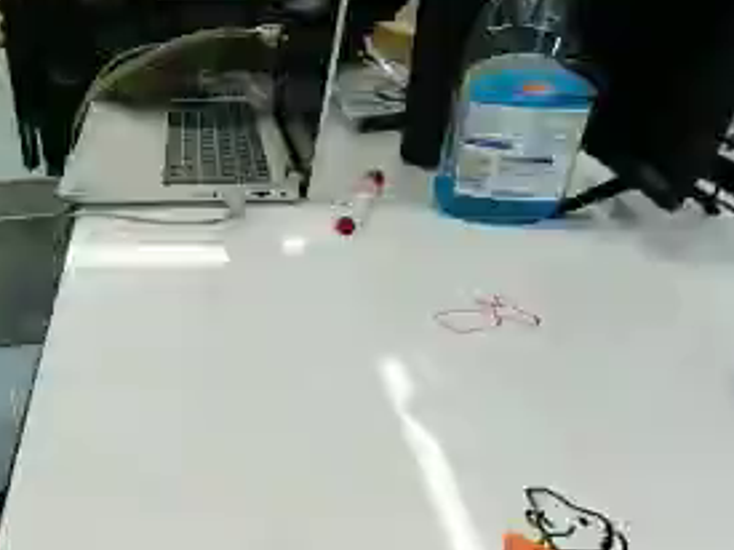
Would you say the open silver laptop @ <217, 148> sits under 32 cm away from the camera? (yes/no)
No.

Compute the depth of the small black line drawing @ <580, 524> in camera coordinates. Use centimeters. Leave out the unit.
30.3

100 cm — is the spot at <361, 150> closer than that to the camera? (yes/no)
Yes.

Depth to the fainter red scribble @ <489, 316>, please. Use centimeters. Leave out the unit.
46.9

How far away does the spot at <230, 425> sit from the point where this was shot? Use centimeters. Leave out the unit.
32.6

